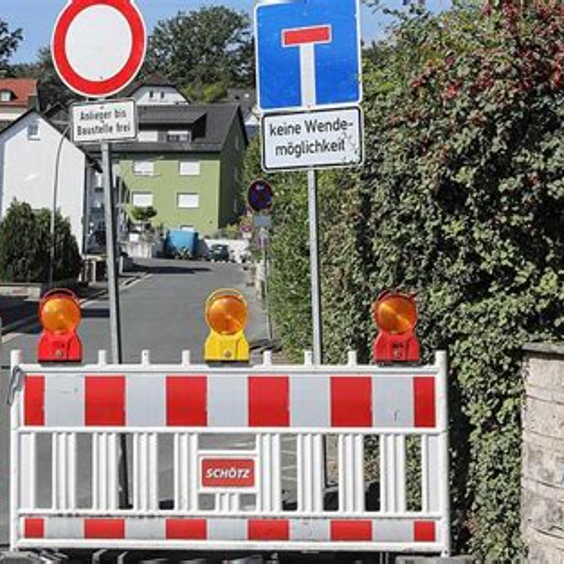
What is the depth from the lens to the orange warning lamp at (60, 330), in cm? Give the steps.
Edges: (60, 288), (60, 362)
True span parallel to the image plane ≈ 34.2 cm
Span in the image = 362 - 288 = 74 px
Focal length ≈ 1140 px
Distance = focal length · true span / span in the image = 1140 · 34.2 / 74 = 526.9 cm
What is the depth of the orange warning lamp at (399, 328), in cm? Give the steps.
Edges: (396, 291), (396, 363)
True span parallel to the image plane ≈ 32.1 cm
Span in the image = 363 - 291 = 72 px
Distance = focal length · true span / span in the image = 1140 · 32.1 / 72 = 508.2 cm
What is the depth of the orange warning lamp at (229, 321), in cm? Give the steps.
Edges: (226, 288), (226, 362)
True span parallel to the image plane ≈ 33.3 cm
Span in the image = 362 - 288 = 74 px
Distance = focal length · true span / span in the image = 1140 · 33.3 / 74 = 513.0 cm
